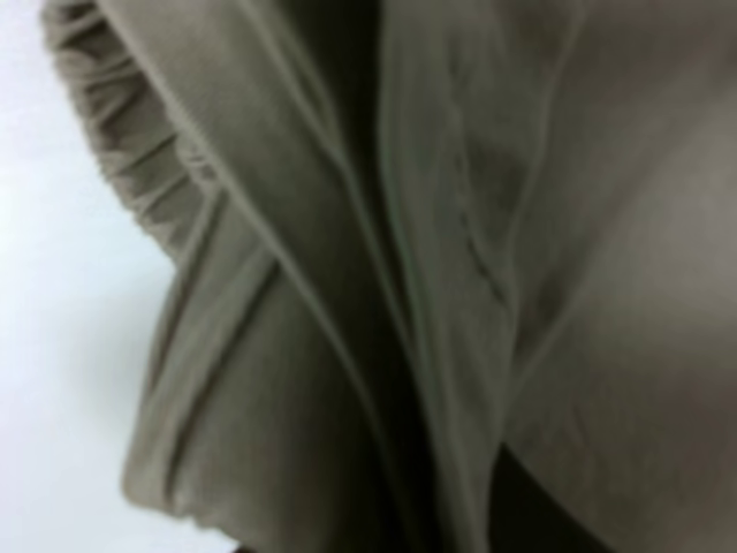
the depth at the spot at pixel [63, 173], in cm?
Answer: 15.9 cm
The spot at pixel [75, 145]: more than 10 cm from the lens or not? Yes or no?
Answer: yes
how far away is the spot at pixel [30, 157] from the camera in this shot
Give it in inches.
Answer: 6.1 in
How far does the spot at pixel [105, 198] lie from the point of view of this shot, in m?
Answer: 0.163 m
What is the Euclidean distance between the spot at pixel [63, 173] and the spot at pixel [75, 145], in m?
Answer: 0.007 m
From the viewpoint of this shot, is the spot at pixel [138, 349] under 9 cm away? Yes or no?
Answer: no
